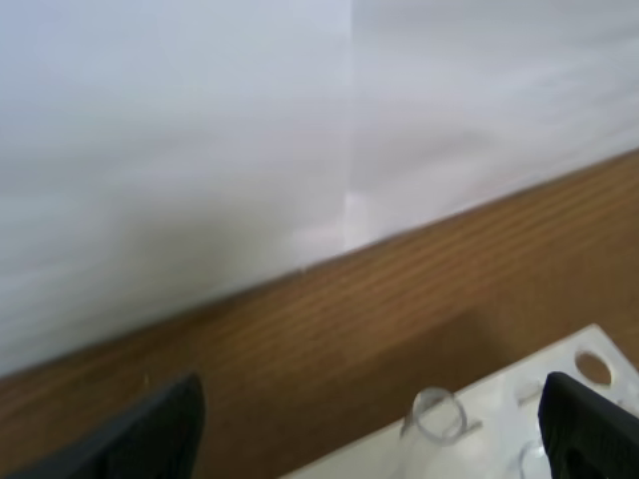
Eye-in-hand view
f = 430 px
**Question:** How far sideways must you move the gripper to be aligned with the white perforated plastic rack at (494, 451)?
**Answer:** right 43 millimetres

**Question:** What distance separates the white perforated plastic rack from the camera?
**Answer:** 153 millimetres

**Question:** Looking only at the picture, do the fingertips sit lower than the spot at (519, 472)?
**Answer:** no

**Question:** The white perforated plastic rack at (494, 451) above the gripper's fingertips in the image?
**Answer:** no

